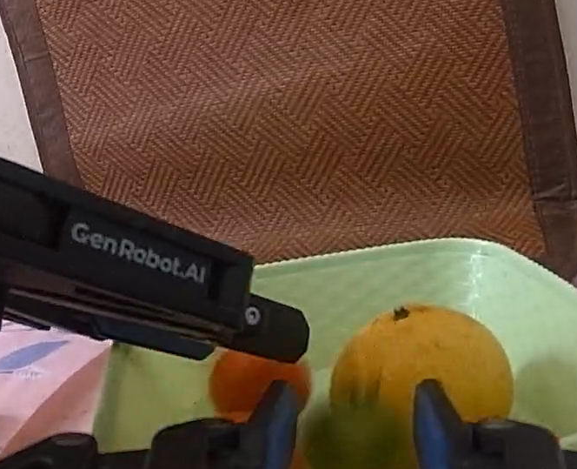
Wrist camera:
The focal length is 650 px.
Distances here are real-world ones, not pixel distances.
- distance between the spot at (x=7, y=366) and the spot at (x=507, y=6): 37.6 cm
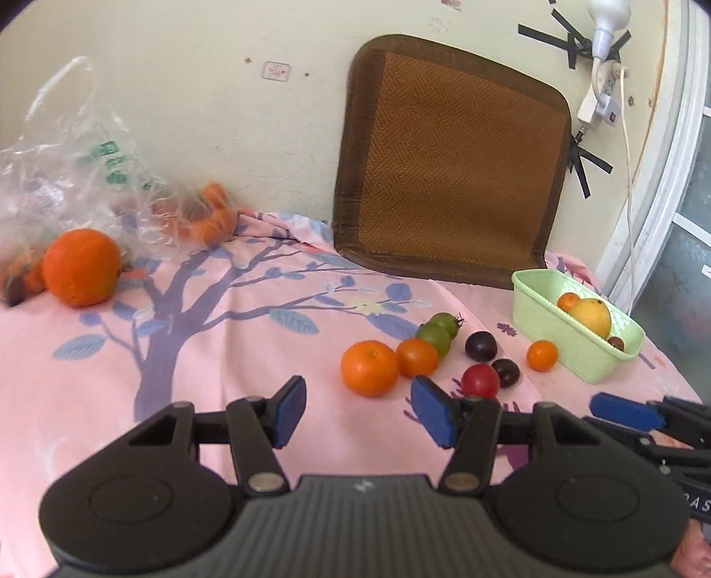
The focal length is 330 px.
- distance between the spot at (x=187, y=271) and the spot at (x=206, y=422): 24.4 cm
